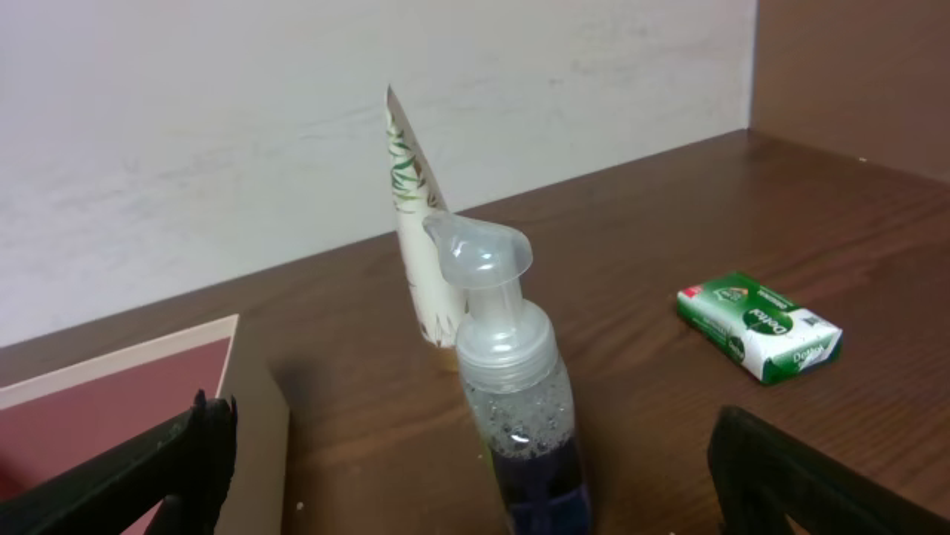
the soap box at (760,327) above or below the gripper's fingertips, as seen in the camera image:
Above.
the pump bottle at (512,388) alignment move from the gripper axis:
1.6 centimeters to the right, 4.6 centimeters down.
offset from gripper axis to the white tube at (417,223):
3.6 centimeters to the left, 3.4 centimeters down.
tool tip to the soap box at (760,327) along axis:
19.1 centimeters.
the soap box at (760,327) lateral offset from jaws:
18.4 centimeters to the right.
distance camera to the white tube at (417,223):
31.2 centimeters.
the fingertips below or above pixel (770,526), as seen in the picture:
Above.
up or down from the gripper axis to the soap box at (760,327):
Down.
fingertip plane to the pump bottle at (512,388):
7.4 centimeters.
